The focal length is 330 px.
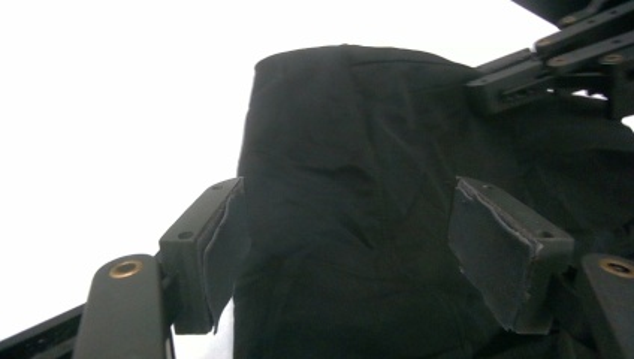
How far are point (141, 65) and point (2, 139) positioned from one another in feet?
0.290

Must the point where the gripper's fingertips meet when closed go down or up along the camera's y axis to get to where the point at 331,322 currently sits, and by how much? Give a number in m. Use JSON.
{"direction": "down", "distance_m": 0.054}

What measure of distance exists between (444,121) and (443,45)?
0.441 feet

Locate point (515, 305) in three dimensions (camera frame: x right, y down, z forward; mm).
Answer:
(43, 28, 71)

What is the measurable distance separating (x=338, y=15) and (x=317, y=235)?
0.233 meters

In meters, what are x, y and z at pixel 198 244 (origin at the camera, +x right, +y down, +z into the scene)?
(-0.025, 0.014, 0.068)

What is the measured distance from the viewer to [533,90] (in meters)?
0.211

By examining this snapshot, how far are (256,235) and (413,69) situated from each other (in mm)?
162

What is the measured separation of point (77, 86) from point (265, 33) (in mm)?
141

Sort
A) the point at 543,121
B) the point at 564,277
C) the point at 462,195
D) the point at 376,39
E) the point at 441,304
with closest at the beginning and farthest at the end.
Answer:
the point at 564,277 → the point at 462,195 → the point at 441,304 → the point at 543,121 → the point at 376,39

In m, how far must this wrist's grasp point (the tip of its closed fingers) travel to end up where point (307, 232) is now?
0.060

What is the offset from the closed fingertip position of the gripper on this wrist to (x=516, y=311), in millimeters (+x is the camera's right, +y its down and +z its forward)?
(34, 21, -43)

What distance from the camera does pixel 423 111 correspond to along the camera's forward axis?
22.4 cm

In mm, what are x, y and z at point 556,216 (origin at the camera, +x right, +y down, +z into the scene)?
(160, 24, 214)

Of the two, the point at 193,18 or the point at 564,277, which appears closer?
the point at 564,277

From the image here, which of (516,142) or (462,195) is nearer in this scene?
(462,195)

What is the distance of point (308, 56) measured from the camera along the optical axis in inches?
8.97

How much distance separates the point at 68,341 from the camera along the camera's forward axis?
2.40 inches

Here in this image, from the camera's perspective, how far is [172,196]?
0.169m

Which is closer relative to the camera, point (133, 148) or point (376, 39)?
point (133, 148)

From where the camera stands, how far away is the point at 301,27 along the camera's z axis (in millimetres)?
284

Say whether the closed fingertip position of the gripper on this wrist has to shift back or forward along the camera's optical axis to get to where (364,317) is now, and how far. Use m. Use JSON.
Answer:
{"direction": "forward", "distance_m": 0.032}

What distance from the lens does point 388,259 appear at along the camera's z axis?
17.1 cm

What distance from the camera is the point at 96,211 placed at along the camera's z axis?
0.156 m

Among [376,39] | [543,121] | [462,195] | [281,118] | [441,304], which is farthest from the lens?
[376,39]

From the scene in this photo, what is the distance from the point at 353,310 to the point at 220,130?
0.422 ft

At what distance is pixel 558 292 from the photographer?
65mm
